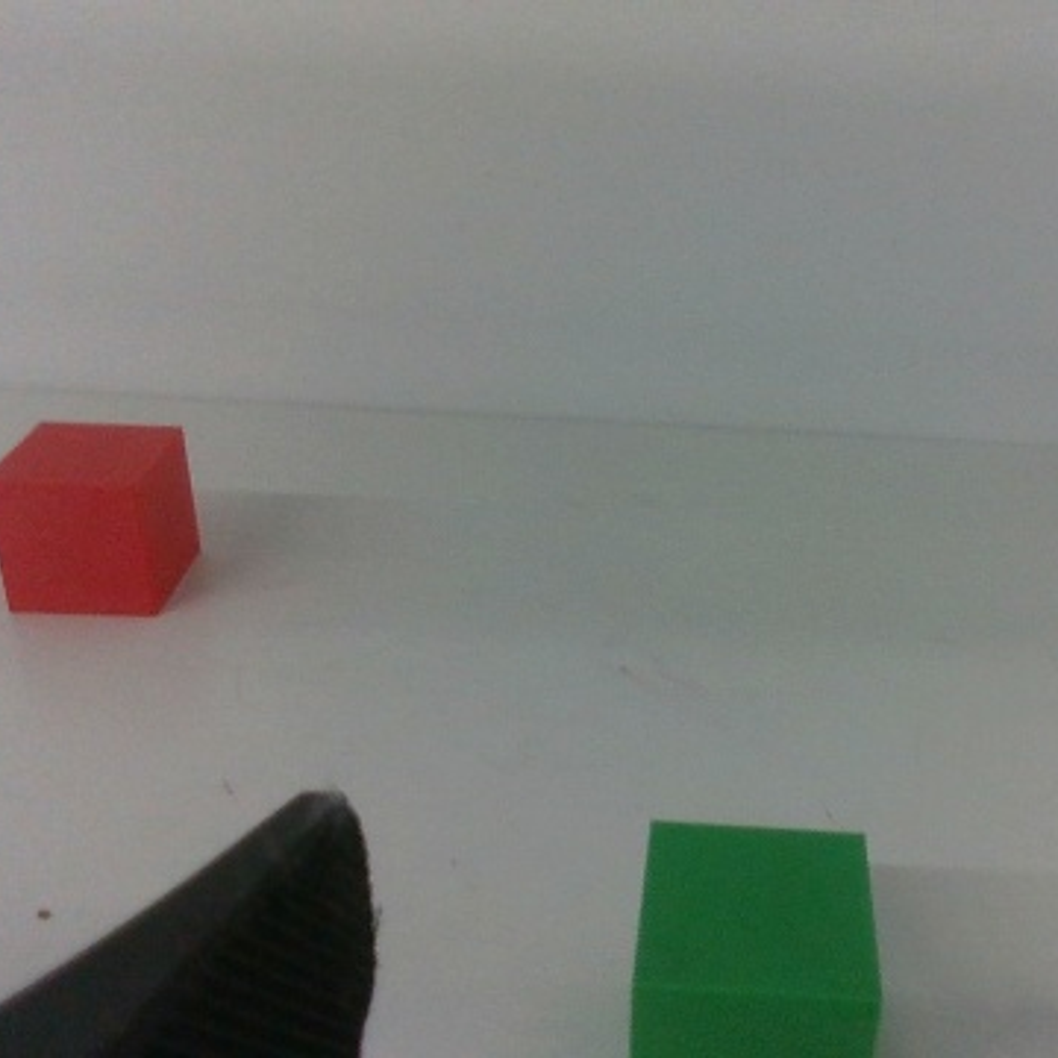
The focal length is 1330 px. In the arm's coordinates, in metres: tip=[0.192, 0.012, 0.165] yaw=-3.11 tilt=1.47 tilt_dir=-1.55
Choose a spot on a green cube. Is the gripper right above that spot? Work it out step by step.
Green cube: at (756, 938)
Going straight down, the gripper lands: below the image
Offset right in the image ≈ 0.012 m
Offset up in the image ≈ 0.121 m
Image right, in the arm's axes = (cos(yaw), sin(yaw)) = (cos(-3.11), sin(-3.11)) = (-1.000, -0.032)
Image up, in the arm's axes = (-sin(yaw), cos(yaw)) = (0.032, -1.000)
Move = offset right × image right + offset up × image up = 0.012 × (-1.000, -0.032) + 0.121 × (0.032, -1.000) = (-0.008, -0.121) m
Target = tip + move = (0.192, 0.012) + (-0.008, -0.121) = (0.184, -0.109) m
Length of the move = √((-0.008)² + (-0.121)²) = 0.121 m
Lined up (within 0.02 m)? 0.121 ≥ 0.02, so no
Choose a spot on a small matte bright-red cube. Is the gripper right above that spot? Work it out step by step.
Small matte bright-red cube: at (92, 486)
Going straight down, the gripper lands: below the image
Offset right in the image ≈ -0.203 m
Offset up in the image ≈ 0.308 m
Image right, in the arm's axes = (cos(yaw), sin(yaw)) = (cos(-3.11), sin(-3.11)) = (-1.000, -0.032)
Image up, in the arm's axes = (-sin(yaw), cos(yaw)) = (0.032, -1.000)
Move = offset right × image right + offset up × image up = -0.203 × (-1.000, -0.032) + 0.308 × (0.032, -1.000) = (0.213, -0.302) m
Target = tip + move = (0.192, 0.012) + (0.213, -0.302) = (0.405, -0.290) m
Length of the move = √(0.213² + (-0.302)²) = 0.370 m
Lined up (within 0.02 m)? 0.370 ≥ 0.02, so no
